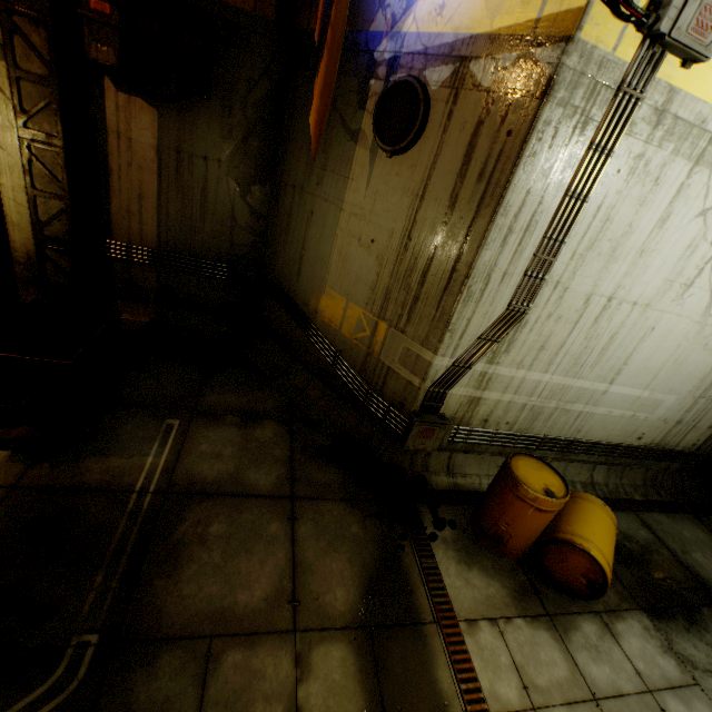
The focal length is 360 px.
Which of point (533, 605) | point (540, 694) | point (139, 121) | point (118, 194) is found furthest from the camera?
point (118, 194)

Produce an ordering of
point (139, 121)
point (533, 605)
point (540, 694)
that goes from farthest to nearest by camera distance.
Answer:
point (139, 121) > point (533, 605) > point (540, 694)

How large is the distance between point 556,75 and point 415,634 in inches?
219

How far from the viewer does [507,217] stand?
3.87m

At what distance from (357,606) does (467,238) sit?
4.19 m

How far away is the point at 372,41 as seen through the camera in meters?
4.51

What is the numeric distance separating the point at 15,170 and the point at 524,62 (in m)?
7.45

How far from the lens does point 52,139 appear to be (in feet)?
16.9

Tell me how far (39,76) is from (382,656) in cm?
813

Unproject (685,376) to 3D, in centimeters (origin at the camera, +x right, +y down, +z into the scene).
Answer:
(526, 33, 568)

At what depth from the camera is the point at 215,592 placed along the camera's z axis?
11.4ft

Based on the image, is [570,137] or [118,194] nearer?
[570,137]

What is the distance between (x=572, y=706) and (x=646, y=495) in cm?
481

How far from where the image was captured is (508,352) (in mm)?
4832

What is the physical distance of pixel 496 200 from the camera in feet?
12.5

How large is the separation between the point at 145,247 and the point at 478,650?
773cm

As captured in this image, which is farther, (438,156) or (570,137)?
(438,156)

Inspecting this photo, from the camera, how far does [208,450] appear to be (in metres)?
4.95

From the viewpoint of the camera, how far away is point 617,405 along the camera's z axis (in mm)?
5766

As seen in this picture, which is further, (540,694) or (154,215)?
(154,215)

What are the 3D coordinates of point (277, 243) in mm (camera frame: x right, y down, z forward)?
(-1448, -2084, 6570)

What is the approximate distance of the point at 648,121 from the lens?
11.8ft

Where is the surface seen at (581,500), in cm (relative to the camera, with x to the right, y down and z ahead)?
(316, 202, 499)
